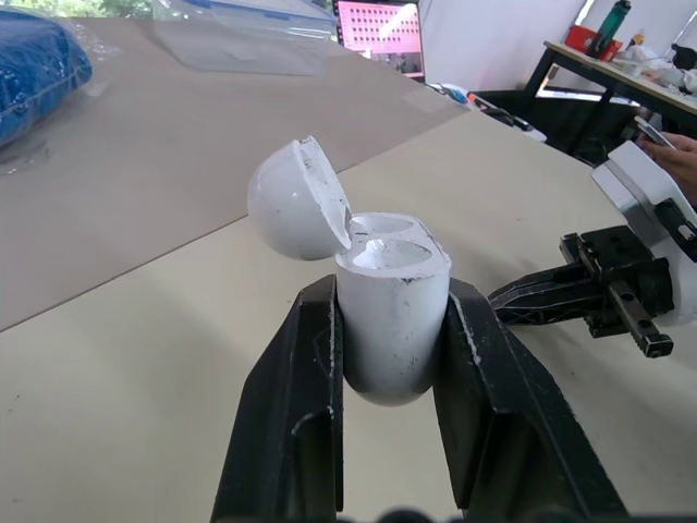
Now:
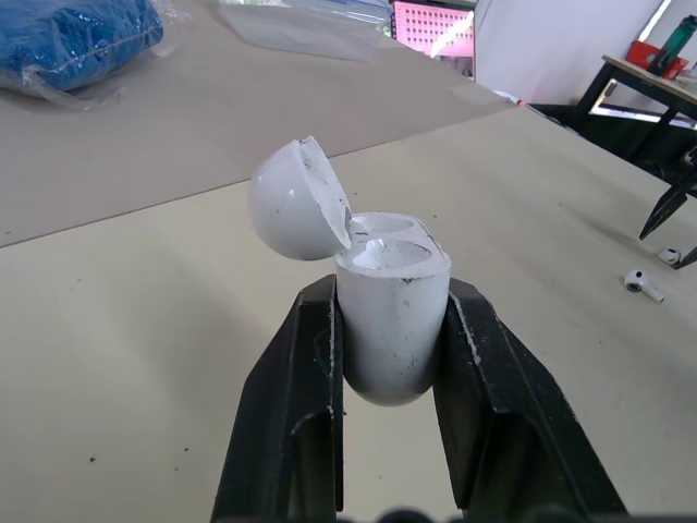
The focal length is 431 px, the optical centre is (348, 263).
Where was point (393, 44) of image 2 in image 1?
[341, 51]
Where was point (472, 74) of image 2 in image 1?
[420, 69]
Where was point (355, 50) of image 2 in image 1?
[301, 65]
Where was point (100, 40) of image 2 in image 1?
[19, 94]
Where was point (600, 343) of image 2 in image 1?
[565, 374]
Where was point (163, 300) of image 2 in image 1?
[117, 404]
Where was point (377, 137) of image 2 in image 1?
[331, 166]
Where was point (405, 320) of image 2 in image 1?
moved
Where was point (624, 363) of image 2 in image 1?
[588, 392]
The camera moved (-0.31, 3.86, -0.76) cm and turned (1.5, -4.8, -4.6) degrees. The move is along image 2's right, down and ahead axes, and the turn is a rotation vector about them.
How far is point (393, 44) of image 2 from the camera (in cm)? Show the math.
Same point in image 1: (341, 51)
Lens distortion: small
With the camera's turn undone = (341, 51) rotated by (-1.5, 4.8, 4.6) degrees = (393, 66)
Disparity in y = 66 - 44 = 22 px
Pixels from centre = 66 - 263 = -197 px
Depth = (focal length * move down - pixels from centre * move ahead) / disparity = (431 * 3.86 - (-197) * (-0.76)) / 22 = (1663.66 - 149.72) / 22 = 1513.94 / 22 = 68.8 cm
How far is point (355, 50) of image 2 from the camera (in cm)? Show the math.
Same point in image 1: (301, 65)
Lens distortion: small
With the camera's turn undone = (301, 65) rotated by (-1.5, 4.8, 4.6) degrees = (353, 78)
Disparity in y = 78 - 50 = 28 px
Pixels from centre = 78 - 263 = -185 px
Depth = (focal length * move down - pixels from centre * move ahead) / disparity = (431 * 3.86 - (-185) * (-0.76)) / 28 = (1663.66 - 140.6) / 28 = 1523.06 / 28 = 54.4 cm
